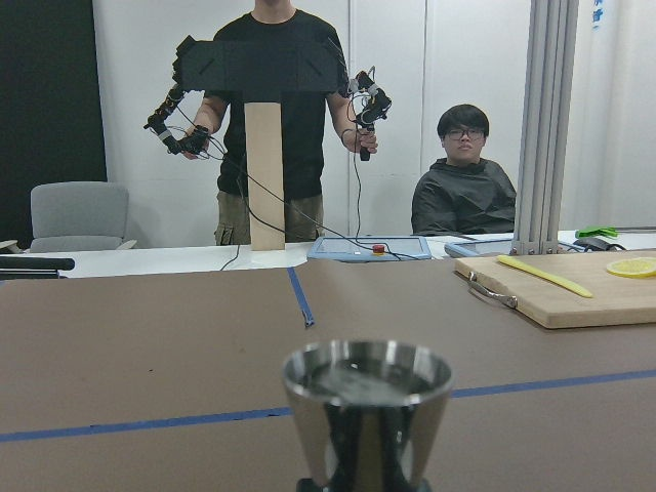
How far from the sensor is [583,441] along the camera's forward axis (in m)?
0.298

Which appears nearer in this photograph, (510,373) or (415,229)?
(510,373)

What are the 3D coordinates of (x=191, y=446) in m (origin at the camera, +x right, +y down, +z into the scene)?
(-0.086, 0.124, 0.298)

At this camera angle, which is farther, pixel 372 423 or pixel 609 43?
pixel 609 43

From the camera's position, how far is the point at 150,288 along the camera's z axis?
630mm

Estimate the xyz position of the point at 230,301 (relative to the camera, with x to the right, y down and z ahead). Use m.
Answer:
(-0.118, 0.063, 0.570)

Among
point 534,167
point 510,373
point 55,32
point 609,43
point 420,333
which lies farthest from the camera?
point 609,43

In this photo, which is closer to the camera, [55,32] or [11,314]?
[11,314]

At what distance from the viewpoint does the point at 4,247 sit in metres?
2.033

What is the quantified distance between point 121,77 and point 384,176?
145.7 centimetres

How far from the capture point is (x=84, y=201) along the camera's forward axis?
2.153 meters

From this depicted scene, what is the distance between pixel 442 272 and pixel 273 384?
388 millimetres

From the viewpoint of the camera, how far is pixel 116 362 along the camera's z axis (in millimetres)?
415

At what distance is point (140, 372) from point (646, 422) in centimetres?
37.6

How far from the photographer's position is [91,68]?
227.7cm

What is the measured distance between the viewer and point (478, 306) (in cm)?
54.3

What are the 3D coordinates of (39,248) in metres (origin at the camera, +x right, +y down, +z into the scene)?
(-1.293, -0.001, 2.127)

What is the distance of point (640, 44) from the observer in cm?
230.9

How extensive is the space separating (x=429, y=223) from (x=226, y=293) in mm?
1342

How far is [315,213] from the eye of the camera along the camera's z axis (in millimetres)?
1744

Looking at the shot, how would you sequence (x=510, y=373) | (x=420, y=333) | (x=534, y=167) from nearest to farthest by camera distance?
1. (x=510, y=373)
2. (x=420, y=333)
3. (x=534, y=167)

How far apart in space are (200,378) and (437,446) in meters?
0.193

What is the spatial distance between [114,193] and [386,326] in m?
1.982
